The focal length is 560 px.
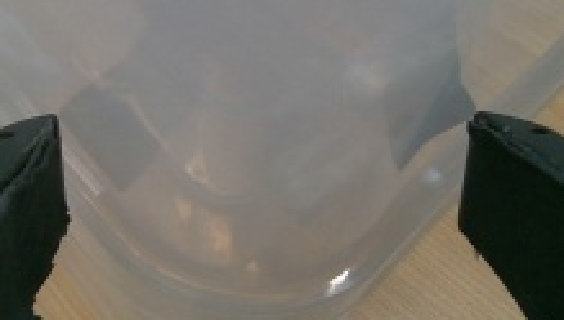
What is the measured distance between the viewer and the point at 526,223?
0.290 feet

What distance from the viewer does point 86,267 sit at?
20.0 centimetres

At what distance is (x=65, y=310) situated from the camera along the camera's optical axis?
0.201 metres

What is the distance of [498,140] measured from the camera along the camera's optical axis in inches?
3.66

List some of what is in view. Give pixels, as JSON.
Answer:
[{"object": "corner wall", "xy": [263, 223]}]

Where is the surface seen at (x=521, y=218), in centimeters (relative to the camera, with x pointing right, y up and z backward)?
(3.5, -0.8, -8.9)

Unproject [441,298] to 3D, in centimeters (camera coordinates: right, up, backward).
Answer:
(6.1, -5.2, -23.1)

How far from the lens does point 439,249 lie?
0.797ft

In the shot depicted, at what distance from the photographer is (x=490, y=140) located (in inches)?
3.73

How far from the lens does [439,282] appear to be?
23.4 centimetres

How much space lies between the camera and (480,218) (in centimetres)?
9.9
